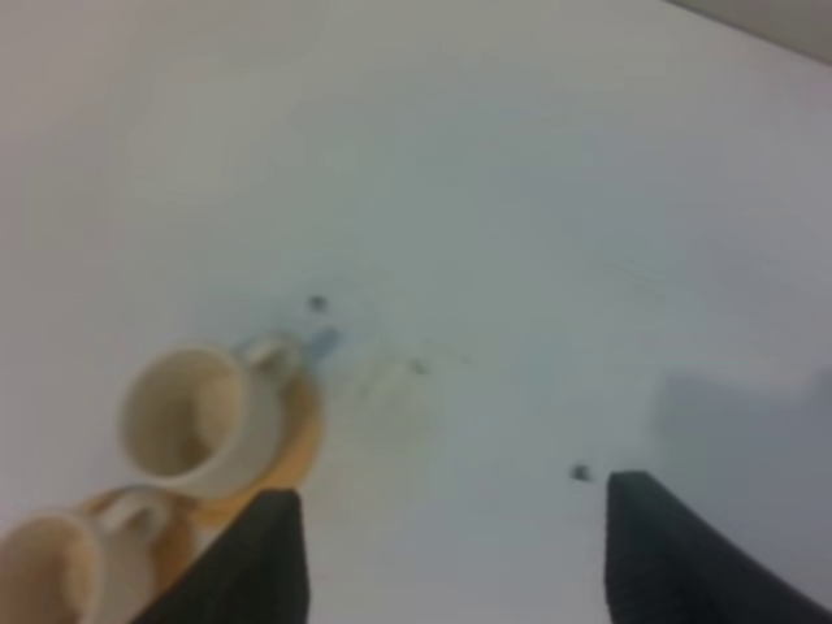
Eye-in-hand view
Question: With 0.09 meters more along my pointing direction, would I still be short of the cups located at (46,573)? Return a boolean.
Answer: True

Question: Looking at the wrist camera feed, what's the up/down separation between the cups located at (46,573) and the gripper's pointing line, in m?
Answer: Down 0.121 meters.

Question: Operator question: is the cups located at (46,573) to the gripper's left in this view? Return a boolean.
Answer: True

